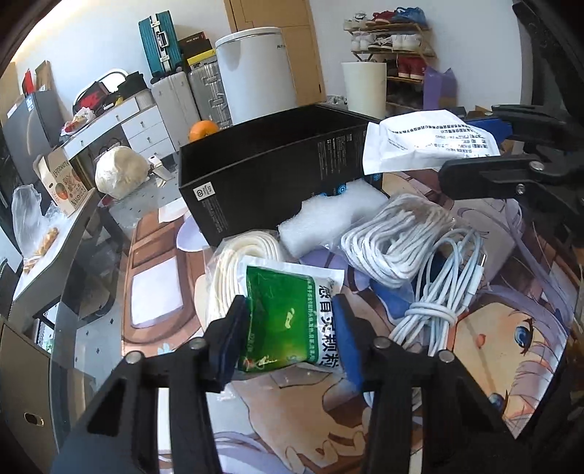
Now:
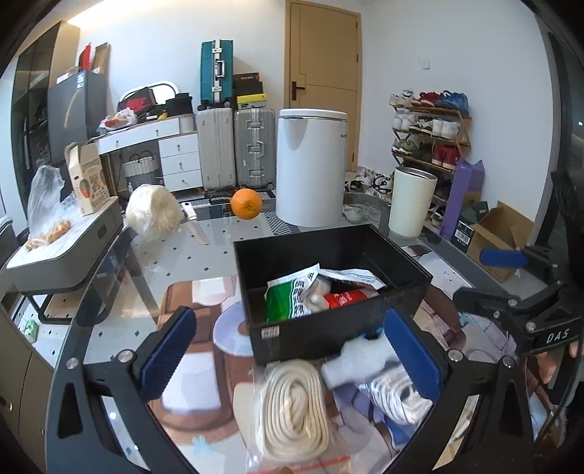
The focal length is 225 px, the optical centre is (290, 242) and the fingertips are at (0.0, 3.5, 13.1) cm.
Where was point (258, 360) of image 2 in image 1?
[208, 239]
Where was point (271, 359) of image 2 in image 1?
[221, 234]
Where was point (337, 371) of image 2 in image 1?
[296, 230]
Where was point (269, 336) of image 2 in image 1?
[204, 197]
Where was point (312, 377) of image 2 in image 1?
[268, 241]
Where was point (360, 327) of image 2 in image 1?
[318, 188]
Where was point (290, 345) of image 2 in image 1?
[236, 211]
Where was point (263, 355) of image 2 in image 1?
[210, 230]
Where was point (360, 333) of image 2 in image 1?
[318, 192]
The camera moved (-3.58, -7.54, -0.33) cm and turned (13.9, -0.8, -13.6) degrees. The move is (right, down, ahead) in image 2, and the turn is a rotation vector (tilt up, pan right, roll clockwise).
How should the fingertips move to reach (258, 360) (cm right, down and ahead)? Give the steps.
Same point in image 1: (208, 239)
Lens distortion: too large to triangulate
Estimated depth ≈ 16.5 cm
Right of the camera ≈ -2.7 cm
Down from the camera ≈ 9.7 cm
From the fingertips = (right, down, depth) - fingertips = (-2.7, 9.7, 16.5) - (0.0, 3.5, 13.1) = (-2.7, 6.2, 3.4) cm
Is that point where the fingertips would close? no
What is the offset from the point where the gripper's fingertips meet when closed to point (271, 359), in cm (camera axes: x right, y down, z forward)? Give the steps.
Same point in image 1: (221, 234)
Lens distortion: too large to triangulate
Estimated depth ≈ 16.8 cm
Right of the camera ≈ -1.6 cm
Down from the camera ≈ 9.7 cm
From the fingertips = (right, down, depth) - fingertips = (-1.6, 9.7, 16.8) - (0.0, 3.5, 13.1) = (-1.6, 6.2, 3.7) cm
Is that point where the fingertips would close? no
